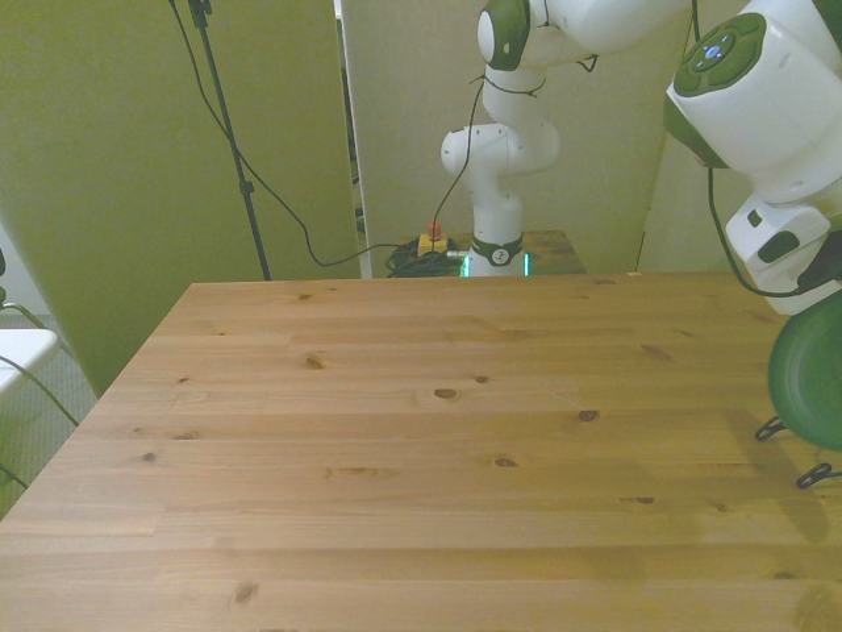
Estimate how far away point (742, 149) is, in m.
0.39
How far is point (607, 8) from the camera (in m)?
0.57
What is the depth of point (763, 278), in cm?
46.4
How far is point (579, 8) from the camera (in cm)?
58.3
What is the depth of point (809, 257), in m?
0.45
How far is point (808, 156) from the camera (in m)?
0.38
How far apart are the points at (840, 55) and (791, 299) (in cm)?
20.6
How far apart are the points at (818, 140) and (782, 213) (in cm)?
7.2
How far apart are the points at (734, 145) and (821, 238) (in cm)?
12.7
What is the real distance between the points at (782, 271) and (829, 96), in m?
0.16
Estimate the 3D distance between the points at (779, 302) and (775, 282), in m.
0.03
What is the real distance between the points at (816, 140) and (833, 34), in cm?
10.5
